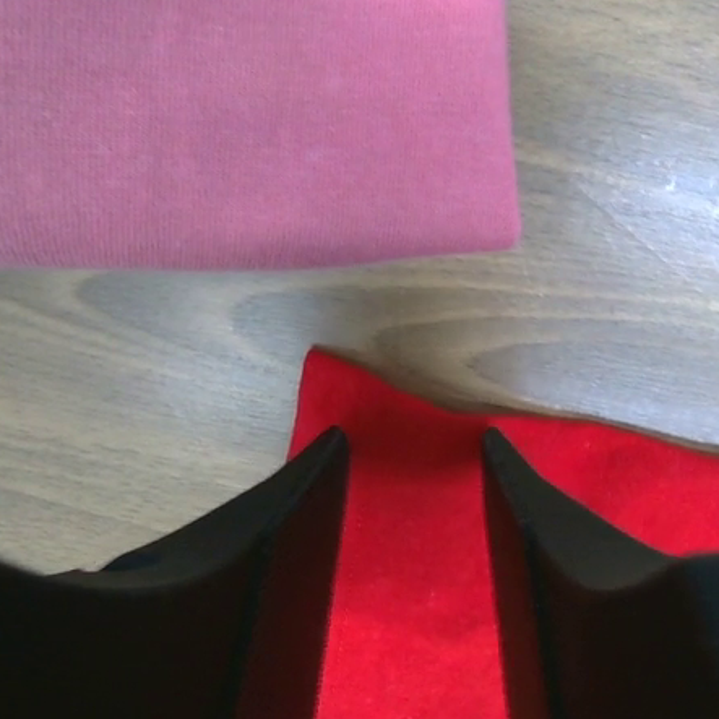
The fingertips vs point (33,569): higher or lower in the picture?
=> higher
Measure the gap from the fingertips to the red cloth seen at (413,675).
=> 7.9 centimetres
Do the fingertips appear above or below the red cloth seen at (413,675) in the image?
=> above
